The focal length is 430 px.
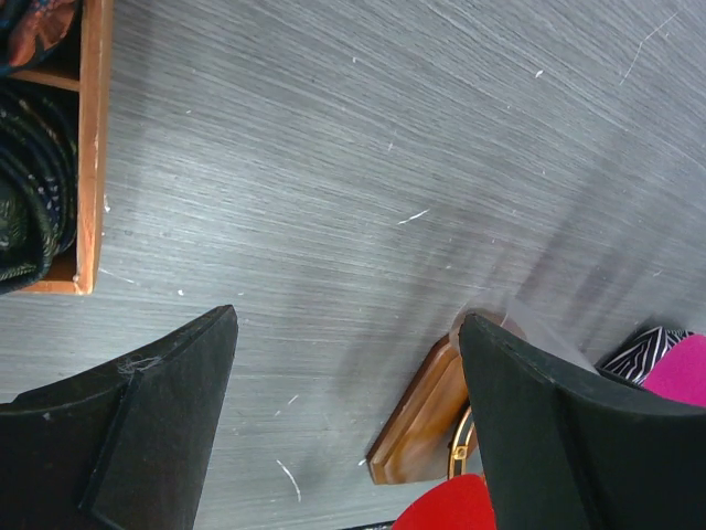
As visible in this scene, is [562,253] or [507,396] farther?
[562,253]

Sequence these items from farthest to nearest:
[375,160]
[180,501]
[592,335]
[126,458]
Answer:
[592,335] → [375,160] → [180,501] → [126,458]

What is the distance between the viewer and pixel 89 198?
0.171 metres

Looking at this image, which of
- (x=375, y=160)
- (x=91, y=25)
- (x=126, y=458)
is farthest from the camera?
(x=375, y=160)

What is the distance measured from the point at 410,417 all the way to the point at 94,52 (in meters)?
0.365

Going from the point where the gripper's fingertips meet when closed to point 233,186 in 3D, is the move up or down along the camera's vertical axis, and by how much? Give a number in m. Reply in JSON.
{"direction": "up", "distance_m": 0.062}

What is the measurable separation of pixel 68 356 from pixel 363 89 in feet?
0.763

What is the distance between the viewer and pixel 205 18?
196mm

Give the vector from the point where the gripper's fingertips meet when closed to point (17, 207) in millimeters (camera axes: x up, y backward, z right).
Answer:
(39, -7, -121)

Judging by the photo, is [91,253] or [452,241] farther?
[452,241]

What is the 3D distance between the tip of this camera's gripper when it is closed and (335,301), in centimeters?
16.5

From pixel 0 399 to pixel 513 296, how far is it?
0.385 metres

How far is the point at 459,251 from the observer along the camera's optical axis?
0.336 metres

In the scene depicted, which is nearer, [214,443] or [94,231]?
[94,231]

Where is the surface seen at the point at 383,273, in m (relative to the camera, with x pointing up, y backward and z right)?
(-0.005, -0.317, 0.022)

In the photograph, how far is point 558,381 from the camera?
0.084m

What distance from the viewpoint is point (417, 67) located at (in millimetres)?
247

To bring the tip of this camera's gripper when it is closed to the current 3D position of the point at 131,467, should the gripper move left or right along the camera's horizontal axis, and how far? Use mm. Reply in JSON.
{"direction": "left", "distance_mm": 38}

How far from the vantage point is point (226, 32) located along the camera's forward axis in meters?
0.202

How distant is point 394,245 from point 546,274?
0.567ft

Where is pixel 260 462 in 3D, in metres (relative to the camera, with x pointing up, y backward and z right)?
(-0.170, -0.375, -0.081)

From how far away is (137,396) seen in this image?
0.261 feet

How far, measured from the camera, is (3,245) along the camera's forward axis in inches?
6.32

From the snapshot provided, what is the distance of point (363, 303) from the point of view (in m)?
0.325

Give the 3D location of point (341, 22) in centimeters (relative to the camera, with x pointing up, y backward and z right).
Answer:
(12.5, -21.9, -0.6)

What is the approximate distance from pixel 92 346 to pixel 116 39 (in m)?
0.172

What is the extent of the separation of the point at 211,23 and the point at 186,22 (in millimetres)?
11
